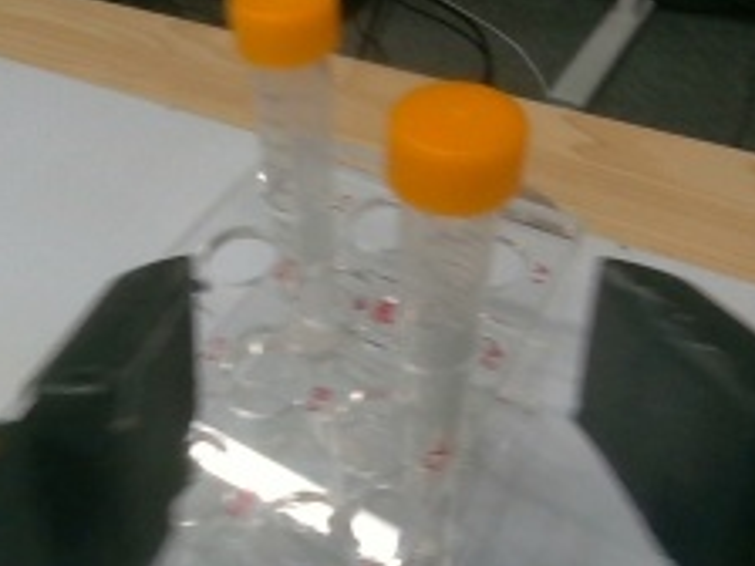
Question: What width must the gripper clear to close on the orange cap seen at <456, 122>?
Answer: Best guess: 1.9 cm.

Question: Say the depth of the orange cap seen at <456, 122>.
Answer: 10.7 cm or so.

